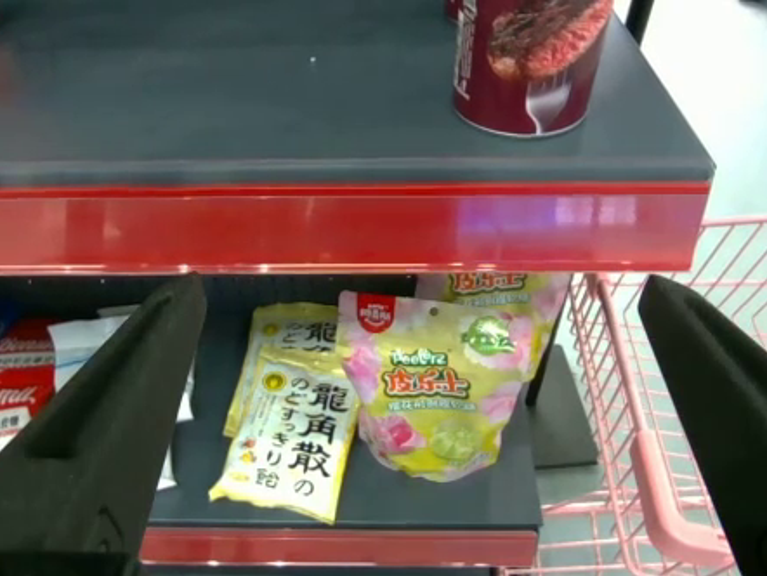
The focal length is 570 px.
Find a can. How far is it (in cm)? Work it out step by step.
Pixel: (530, 40)
Opposite edges: (455, 68), (596, 68)
Span in pixels = 596 - 455 = 141 px
Actual span ~ 6.0 cm
Depth = focal length * actual span / span in pixels = 570 * 6.0 / 141 = 24.3 cm
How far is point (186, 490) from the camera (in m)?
0.587
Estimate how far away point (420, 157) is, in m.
0.248
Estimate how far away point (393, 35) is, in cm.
35.0
